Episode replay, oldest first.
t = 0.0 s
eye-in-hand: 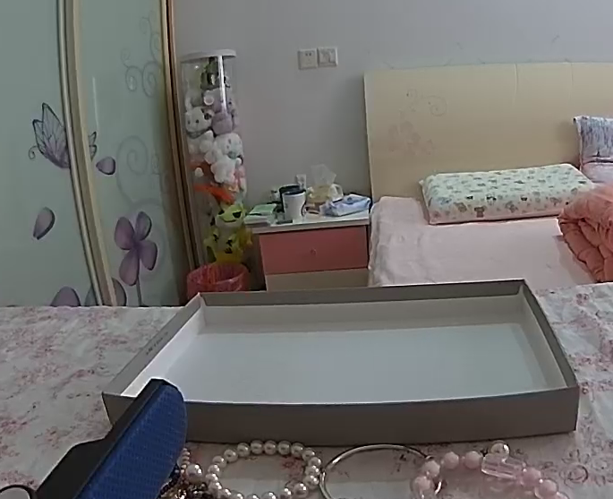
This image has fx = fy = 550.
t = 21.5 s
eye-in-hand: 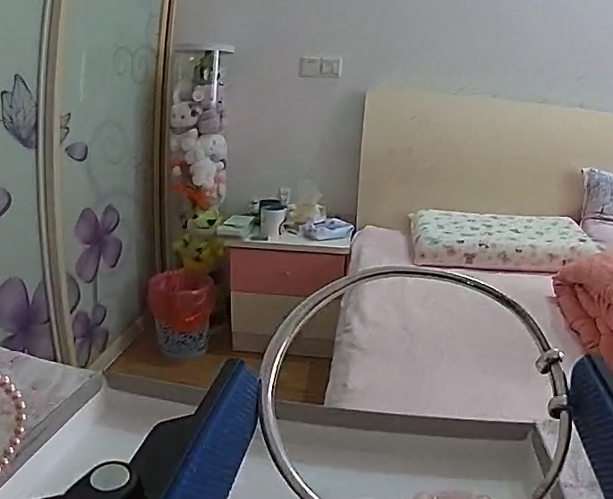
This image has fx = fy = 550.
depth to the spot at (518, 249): 5.7 feet
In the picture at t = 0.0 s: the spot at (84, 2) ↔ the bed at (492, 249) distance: 5.2 feet
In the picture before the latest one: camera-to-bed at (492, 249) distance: 5.3 feet
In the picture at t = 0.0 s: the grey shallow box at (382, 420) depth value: 1.1 feet
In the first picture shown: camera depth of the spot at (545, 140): 7.2 feet
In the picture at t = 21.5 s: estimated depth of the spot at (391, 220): 7.2 feet
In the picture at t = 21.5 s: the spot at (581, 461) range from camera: 1.1 feet
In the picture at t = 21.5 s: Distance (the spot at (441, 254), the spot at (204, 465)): 5.7 feet
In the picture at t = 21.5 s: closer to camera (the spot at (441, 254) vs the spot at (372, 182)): the spot at (441, 254)
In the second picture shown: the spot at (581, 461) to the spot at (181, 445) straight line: 1.1 feet
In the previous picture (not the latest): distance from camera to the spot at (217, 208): 7.8 feet
